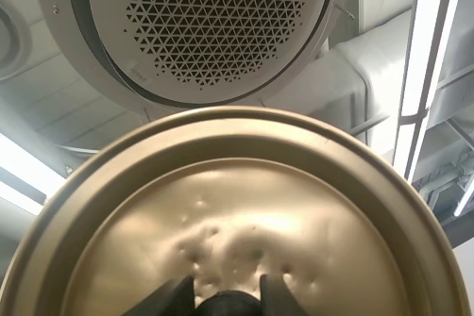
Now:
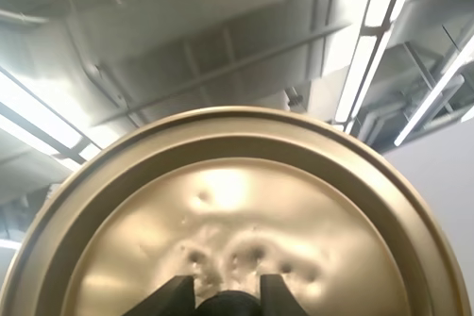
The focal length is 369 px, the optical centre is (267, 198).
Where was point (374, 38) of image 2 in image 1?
[413, 125]
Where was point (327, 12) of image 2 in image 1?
[364, 110]
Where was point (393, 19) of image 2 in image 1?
[428, 106]
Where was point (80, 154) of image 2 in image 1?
hidden
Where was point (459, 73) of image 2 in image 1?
out of view
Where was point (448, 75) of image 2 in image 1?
out of view
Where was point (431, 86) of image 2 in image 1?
out of view
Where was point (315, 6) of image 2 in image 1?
[353, 106]
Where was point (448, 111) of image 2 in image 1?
out of view
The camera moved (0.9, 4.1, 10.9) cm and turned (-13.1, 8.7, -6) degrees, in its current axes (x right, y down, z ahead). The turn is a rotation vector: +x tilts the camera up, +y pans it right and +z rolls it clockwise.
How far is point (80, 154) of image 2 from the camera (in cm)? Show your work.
Same point in image 1: hidden, so can't triangulate
Estimated depth ≈ 218.0 cm
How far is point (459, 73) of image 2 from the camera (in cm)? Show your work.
Same point in image 1: out of view, so can't triangulate
Estimated depth ≈ 427.0 cm
